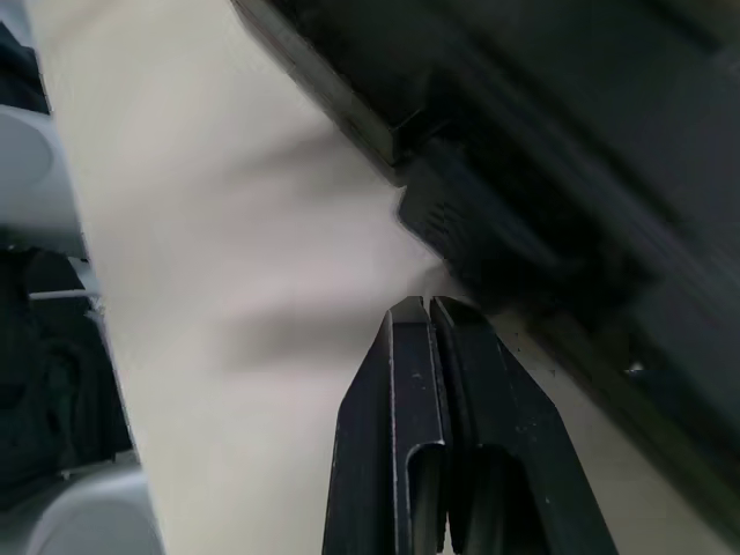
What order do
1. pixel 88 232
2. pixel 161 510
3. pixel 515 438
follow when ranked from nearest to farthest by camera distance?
pixel 515 438 → pixel 161 510 → pixel 88 232

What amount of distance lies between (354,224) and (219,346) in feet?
0.150

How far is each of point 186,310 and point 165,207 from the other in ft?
0.103

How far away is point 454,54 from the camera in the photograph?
7.4cm

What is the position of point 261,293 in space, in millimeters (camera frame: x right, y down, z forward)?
(-26, 4, 115)

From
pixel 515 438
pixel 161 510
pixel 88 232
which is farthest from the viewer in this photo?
pixel 88 232

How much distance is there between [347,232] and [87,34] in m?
0.128

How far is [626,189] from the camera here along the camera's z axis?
64mm

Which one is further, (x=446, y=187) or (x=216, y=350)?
(x=216, y=350)

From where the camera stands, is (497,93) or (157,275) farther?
(157,275)

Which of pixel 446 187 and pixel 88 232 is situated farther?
pixel 88 232

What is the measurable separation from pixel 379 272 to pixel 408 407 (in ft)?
0.167

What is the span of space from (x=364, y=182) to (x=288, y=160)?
2.2 centimetres

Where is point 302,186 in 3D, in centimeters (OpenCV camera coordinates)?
(-1.6, -2.3, 11.8)

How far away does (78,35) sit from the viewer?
159mm

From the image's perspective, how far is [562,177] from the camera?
0.067m

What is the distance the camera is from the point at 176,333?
118 mm

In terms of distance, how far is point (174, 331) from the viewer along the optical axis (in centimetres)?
11.9

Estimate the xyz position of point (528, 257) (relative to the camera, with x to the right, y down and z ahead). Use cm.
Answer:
(2.6, -0.3, 7.3)

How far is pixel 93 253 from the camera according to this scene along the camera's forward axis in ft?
0.453

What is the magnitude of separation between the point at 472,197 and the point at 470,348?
0.025 m

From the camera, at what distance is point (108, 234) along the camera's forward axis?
0.138 meters

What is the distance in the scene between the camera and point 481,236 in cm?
8.0
